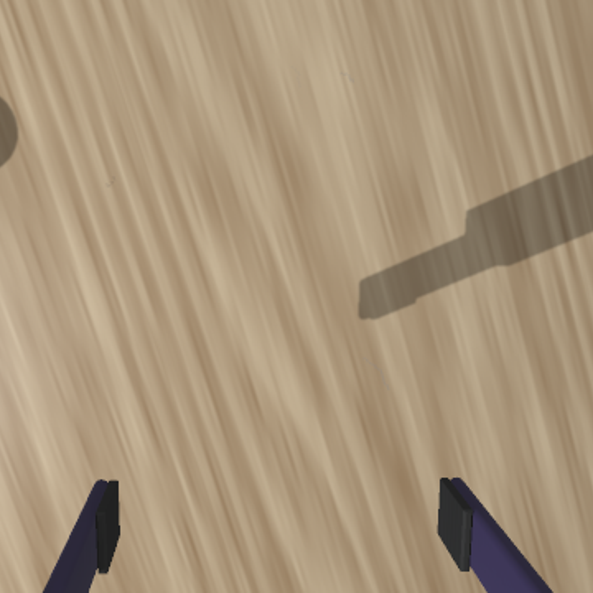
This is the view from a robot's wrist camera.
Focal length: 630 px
If the end effector wanted to touch the spot at (55, 231), how should it shift along each of its own axes (centimeters)? Round it. Answer: 7cm left / 6cm up / 9cm forward
